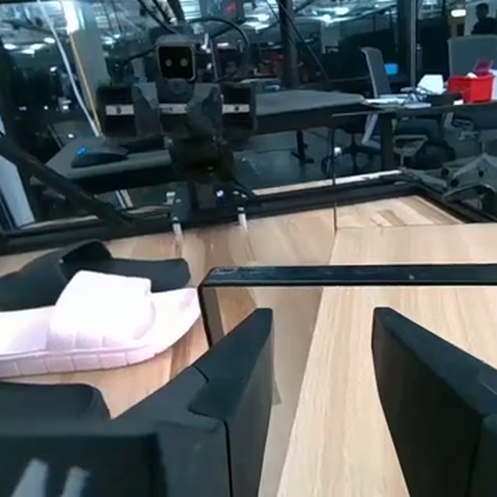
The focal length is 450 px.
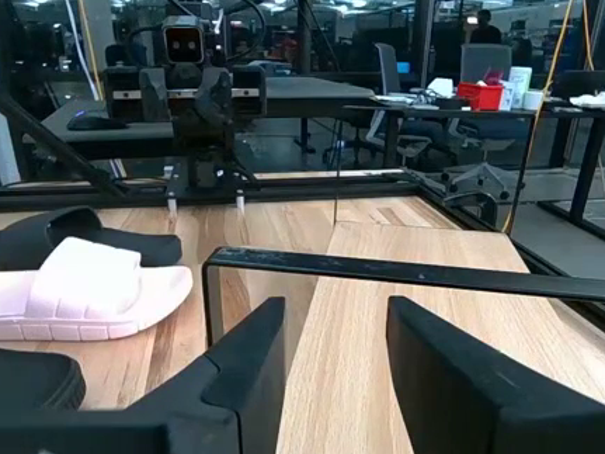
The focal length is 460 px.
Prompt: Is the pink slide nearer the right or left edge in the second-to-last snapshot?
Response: Left

